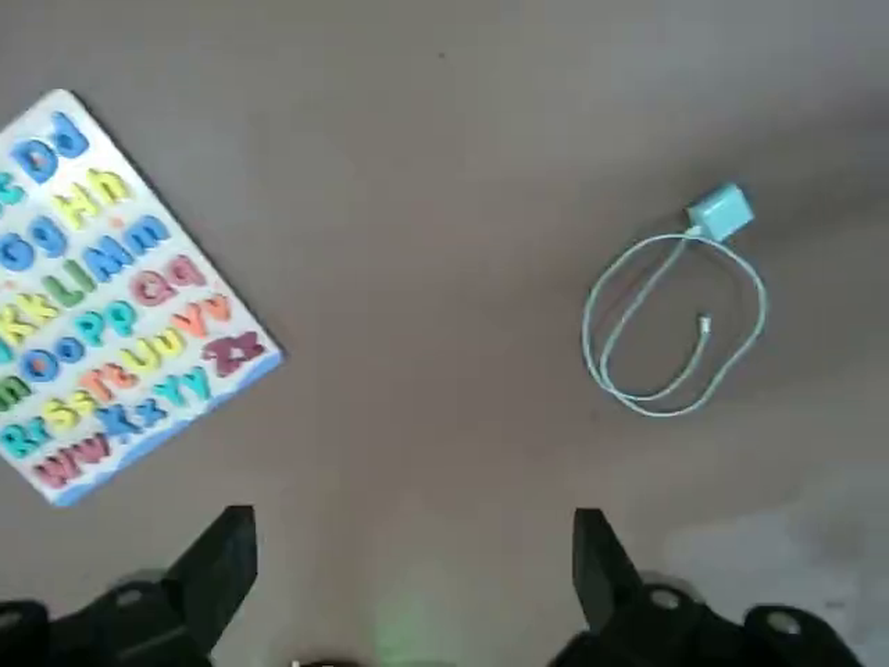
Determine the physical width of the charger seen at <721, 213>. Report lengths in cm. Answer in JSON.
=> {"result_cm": 19.7}
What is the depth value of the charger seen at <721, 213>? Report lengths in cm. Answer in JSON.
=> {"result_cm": 51.4}
